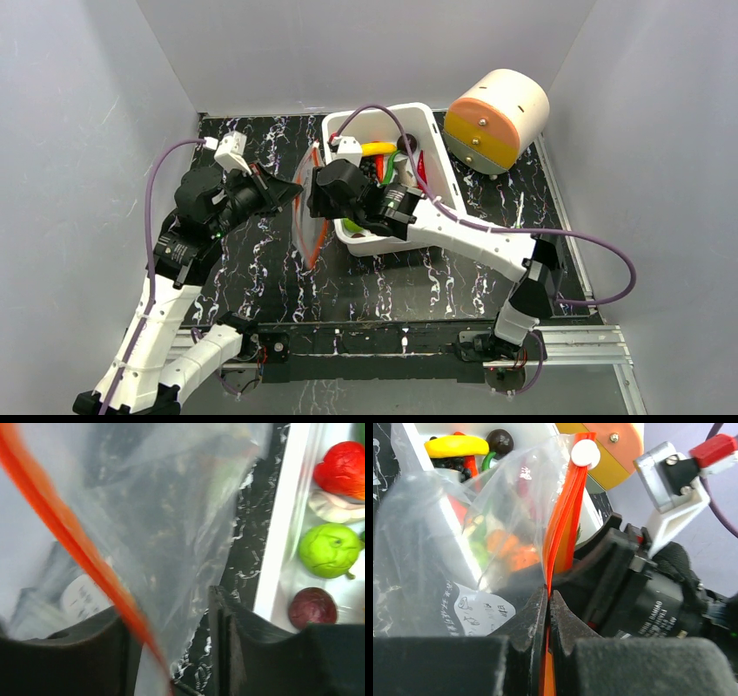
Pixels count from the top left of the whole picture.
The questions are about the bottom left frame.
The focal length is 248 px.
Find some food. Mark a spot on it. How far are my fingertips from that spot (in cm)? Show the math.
Where the fingertips would meet: pixel (178, 590), depth ≈ 14.9 cm
Food: pixel (329, 549), depth ≈ 27.4 cm
Ahead = object depth - fingertip depth = 27.4 - 14.9 = 12.5 cm
Right of the fingertips ≈ 16.2 cm
Down from the fingertips ≈ -3.2 cm
Total distance = sqrt(ahead^2 + right^2 + down^2) = sqrt(12.5^2 + 16.2^2 + (-3.2)^2) = 20.7 cm
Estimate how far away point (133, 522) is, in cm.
46.8
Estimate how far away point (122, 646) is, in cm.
9.6
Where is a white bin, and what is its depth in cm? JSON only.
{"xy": [291, 491], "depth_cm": 22.2}
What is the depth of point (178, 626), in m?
0.415
